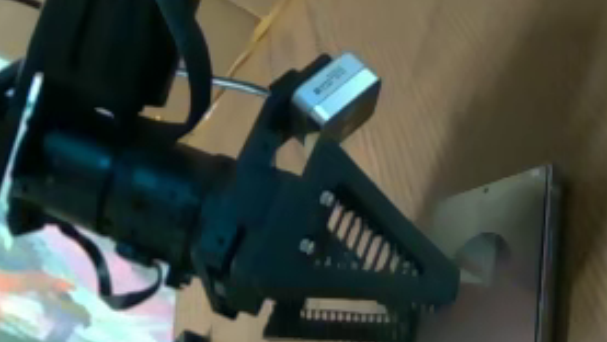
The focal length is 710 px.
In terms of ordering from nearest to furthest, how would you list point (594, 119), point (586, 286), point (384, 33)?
point (586, 286), point (594, 119), point (384, 33)

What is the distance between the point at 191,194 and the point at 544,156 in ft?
0.553

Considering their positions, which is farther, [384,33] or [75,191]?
[384,33]

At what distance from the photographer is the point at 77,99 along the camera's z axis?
30.5 cm

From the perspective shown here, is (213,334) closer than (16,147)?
No

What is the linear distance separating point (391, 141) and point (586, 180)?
17.2cm

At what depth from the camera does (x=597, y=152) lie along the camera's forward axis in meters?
0.318

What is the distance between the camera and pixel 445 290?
0.294 meters

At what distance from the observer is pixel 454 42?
0.459m

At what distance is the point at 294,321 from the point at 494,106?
0.523 ft

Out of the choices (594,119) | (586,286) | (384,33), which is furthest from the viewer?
(384,33)

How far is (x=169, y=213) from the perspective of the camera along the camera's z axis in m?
0.302

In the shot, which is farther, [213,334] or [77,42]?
[213,334]

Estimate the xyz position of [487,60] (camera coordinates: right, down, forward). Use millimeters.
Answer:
(107, -65, 419)

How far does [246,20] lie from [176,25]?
0.542m

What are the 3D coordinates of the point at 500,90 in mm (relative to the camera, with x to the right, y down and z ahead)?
(108, -44, 396)

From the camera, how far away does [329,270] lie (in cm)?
28.6

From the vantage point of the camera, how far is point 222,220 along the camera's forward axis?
0.945 feet

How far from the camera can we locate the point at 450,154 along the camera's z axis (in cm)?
41.1

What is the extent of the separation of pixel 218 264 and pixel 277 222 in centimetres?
2.9

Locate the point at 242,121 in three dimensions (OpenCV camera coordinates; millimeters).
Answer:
(-66, -53, 754)

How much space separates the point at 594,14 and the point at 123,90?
0.232 meters

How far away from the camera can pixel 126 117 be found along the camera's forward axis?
0.314 metres
